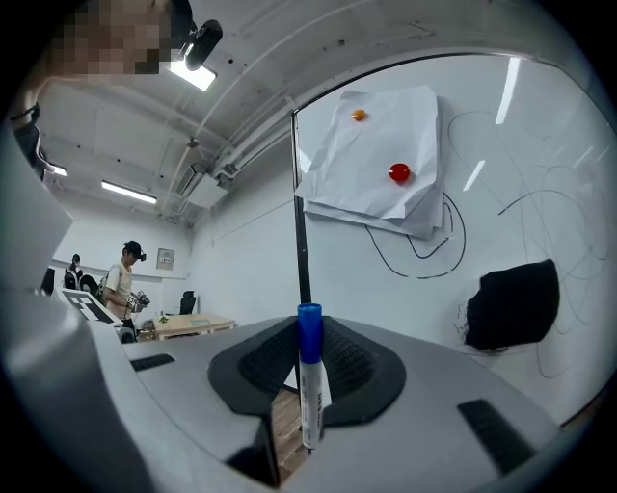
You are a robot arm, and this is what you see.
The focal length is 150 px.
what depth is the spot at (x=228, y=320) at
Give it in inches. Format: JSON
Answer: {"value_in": 72.9}
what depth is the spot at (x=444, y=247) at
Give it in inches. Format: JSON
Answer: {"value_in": 5.4}
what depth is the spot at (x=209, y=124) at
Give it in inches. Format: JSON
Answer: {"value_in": 58.7}
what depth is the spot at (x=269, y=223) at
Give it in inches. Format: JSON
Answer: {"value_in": 70.3}
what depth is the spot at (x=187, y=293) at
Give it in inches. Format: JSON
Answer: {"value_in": 104.4}
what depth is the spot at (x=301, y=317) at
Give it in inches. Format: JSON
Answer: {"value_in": 3.9}
